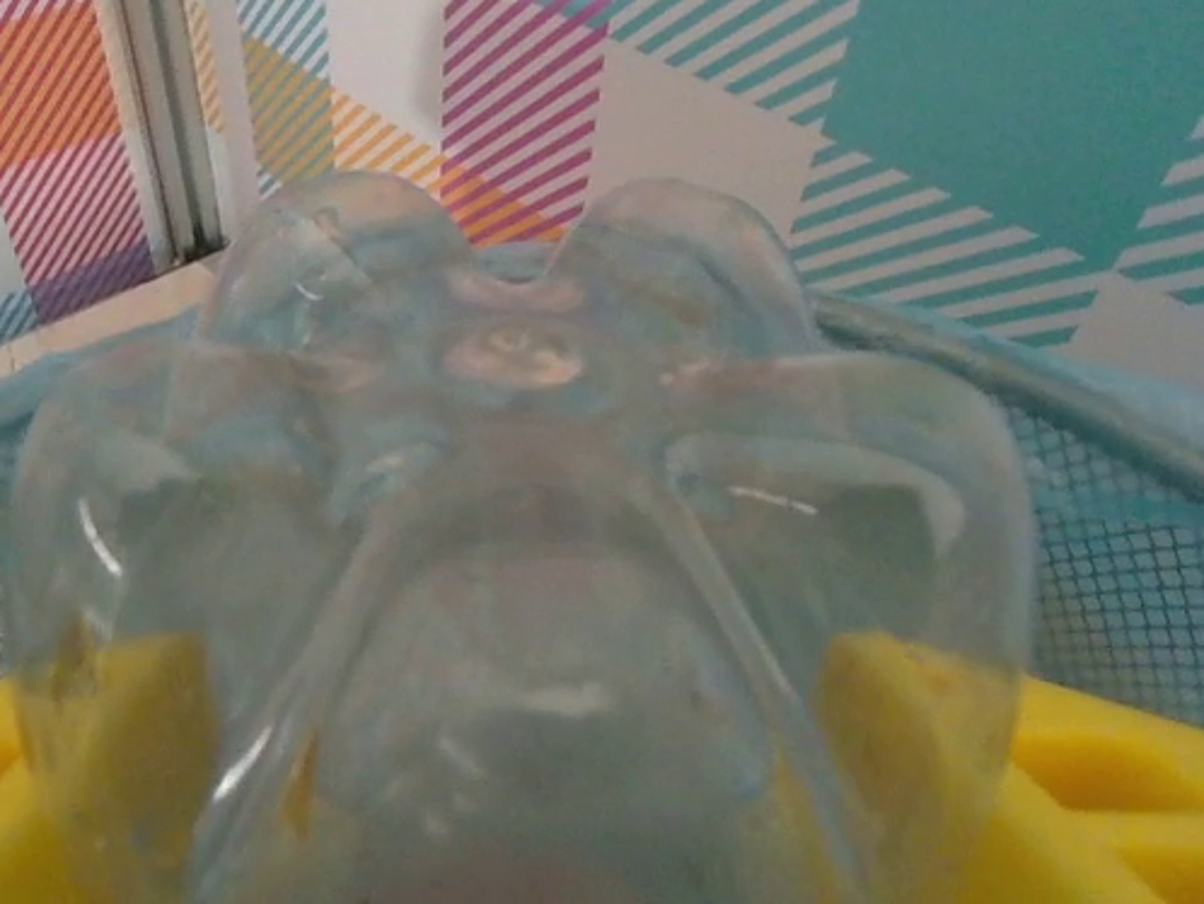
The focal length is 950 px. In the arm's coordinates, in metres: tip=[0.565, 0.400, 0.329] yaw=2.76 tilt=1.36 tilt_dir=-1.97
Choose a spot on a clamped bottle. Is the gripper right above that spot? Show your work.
Clamped bottle: pixel (508, 545)
Where the gripper would land: (511, 685)
Error right in the picture ≈ -0.003 m
Error up in the picture ≈ -0.006 m, ignoring height (the point only appears above the landing spot because of the viewpoint)
Picture right, in the arm's axes = (cos(yaw), sin(yaw)) = (cos(2.76), sin(2.76)) = (-0.928, 0.372)
Picture up, in the arm's axes = (-sin(yaw), cos(yaw)) = (-0.372, -0.928)
Move = error right × picture right + error up × picture up = -0.003 × (-0.928, 0.372) + (-0.006) × (-0.372, -0.928) = (0.005, 0.004) m
New position = tip + move = (0.565, 0.400) + (0.005, 0.004) = (0.570, 0.404) m
Distance to move = √(0.005² + 0.004²) = 0.006 m
Lined up (within 0.02 m)? 0.006 < 0.02, so yes
